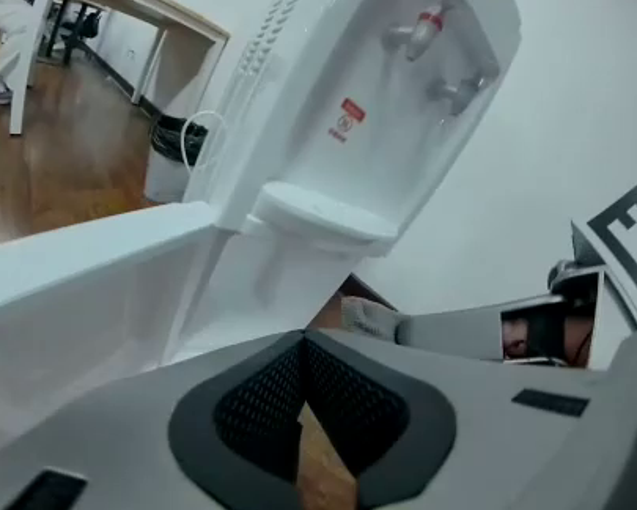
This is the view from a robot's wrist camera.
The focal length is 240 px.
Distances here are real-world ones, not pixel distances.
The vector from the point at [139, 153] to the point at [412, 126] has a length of 1.26 m.
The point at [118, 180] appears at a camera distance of 0.72 m.
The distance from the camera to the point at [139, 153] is 0.93 m.
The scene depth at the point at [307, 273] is 0.42 m.
